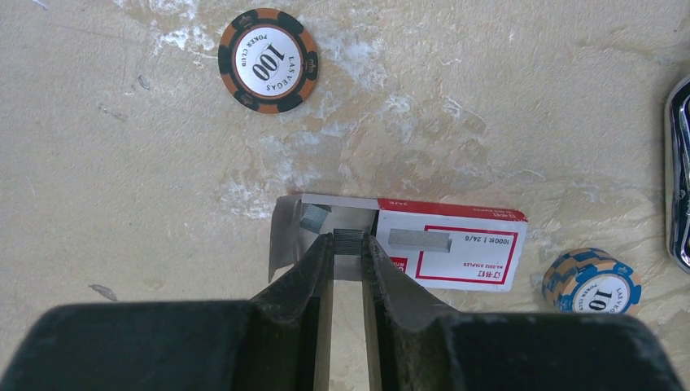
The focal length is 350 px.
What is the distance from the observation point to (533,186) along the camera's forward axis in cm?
16.5

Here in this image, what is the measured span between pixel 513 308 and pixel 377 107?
129mm

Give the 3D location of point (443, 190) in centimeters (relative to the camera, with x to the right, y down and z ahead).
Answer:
(4.3, -0.5, 16.4)

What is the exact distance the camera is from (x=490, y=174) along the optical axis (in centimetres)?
16.3

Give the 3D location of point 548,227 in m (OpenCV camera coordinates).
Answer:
(0.097, 0.013, 0.173)

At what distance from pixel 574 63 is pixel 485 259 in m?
0.09

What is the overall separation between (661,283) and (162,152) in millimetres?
259

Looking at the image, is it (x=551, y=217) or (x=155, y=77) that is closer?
(x=155, y=77)

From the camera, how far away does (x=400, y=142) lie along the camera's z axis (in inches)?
6.16

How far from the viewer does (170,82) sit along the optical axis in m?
0.14

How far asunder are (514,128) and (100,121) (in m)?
0.18

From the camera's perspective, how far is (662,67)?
149 millimetres

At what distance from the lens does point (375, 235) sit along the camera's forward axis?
156mm

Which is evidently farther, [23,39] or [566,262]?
[566,262]

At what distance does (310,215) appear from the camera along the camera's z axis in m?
0.16

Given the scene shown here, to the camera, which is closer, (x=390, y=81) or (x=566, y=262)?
(x=390, y=81)

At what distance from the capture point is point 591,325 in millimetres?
34

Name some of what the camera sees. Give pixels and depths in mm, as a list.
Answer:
- red-and-white staple box [451,244]: 157 mm
